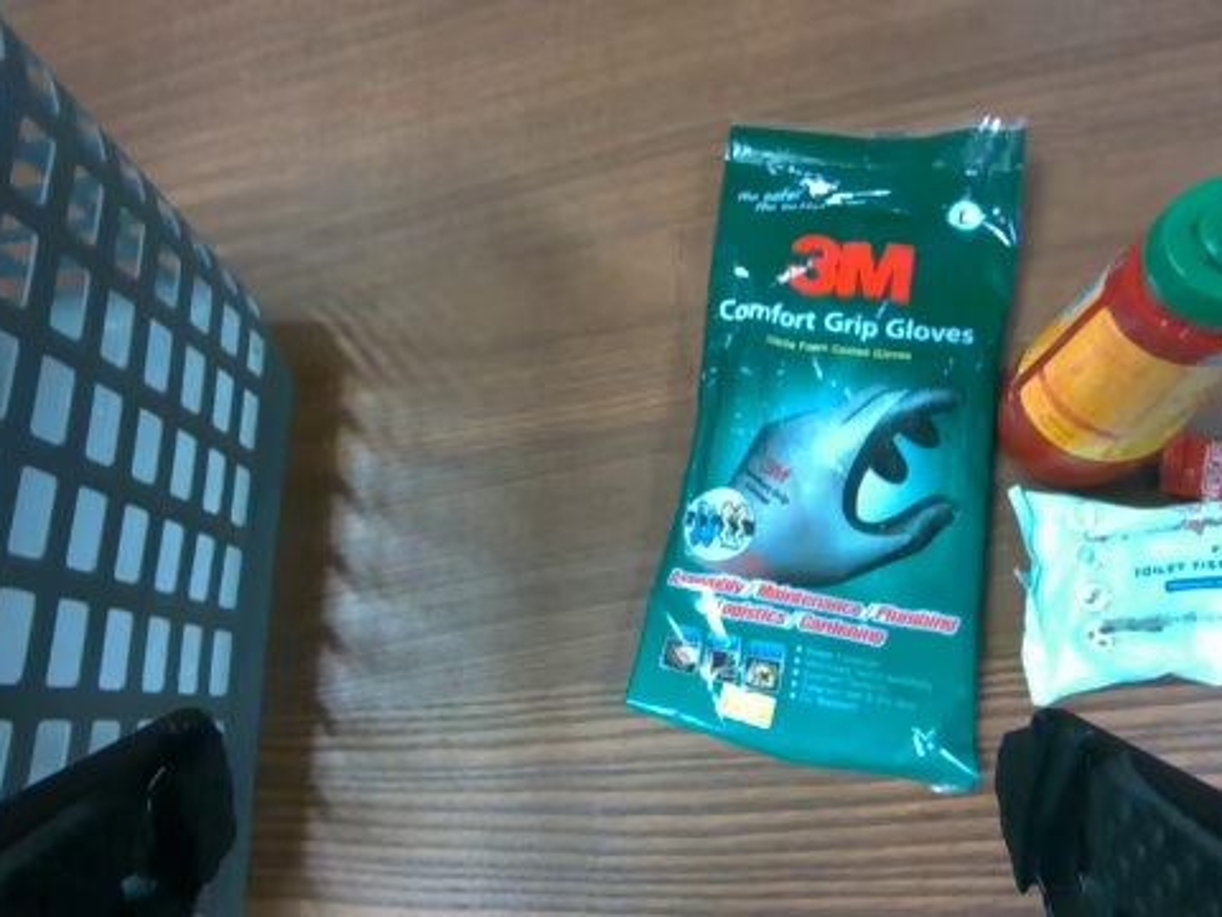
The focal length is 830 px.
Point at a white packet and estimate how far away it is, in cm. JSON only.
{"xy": [1218, 594], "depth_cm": 29.6}
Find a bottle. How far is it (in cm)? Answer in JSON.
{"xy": [1116, 378], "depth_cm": 26.3}
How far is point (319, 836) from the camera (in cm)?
36.4
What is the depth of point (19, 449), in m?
0.245
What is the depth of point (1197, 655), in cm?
29.8
